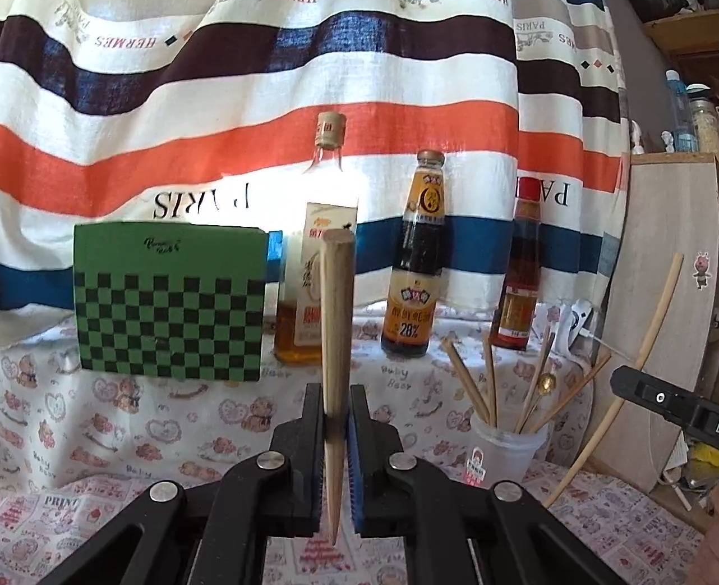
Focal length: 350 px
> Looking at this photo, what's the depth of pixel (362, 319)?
It's roughly 45.6 cm from the lens.
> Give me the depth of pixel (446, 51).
34.3 cm, roughly.
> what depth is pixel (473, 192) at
It's about 36.5 cm away.
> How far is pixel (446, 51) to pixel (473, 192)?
About 18.7 cm, straight-line.
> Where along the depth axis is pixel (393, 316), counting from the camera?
It's about 39.9 cm away.
